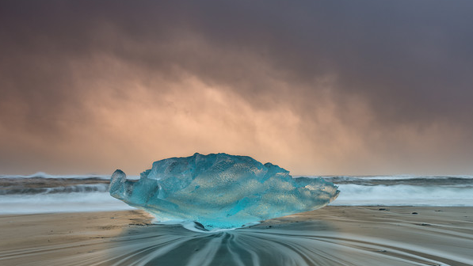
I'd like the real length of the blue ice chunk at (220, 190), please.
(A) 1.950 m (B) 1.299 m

A

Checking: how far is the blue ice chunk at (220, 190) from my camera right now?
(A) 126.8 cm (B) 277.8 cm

B

